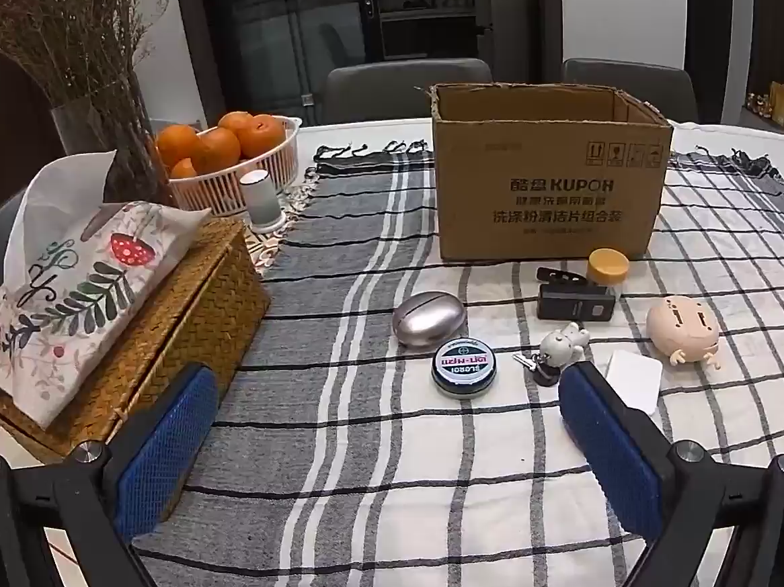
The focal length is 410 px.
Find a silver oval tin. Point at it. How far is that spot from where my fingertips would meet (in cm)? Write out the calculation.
Where the fingertips would meet: pixel (387, 355), depth ~ 13.1 cm
Silver oval tin: pixel (428, 319), depth ~ 32.8 cm
Ahead = object depth - fingertip depth = 32.8 - 13.1 = 19.7 cm
Right of the fingertips ~ 3.3 cm
Down from the fingertips ~ 2.3 cm
Distance = sqrt(ahead**2 + right**2 + down**2) = sqrt(19.7**2 + 3.3**2 + 2.3**2) = 20.1 cm
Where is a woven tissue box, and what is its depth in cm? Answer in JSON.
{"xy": [138, 329], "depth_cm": 25.0}
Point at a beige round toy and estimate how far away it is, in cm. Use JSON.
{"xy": [684, 327], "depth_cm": 26.3}
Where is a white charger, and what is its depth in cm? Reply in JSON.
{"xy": [635, 379], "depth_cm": 25.2}
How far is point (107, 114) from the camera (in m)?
0.358
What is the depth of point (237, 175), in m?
0.532
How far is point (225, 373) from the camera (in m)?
0.309
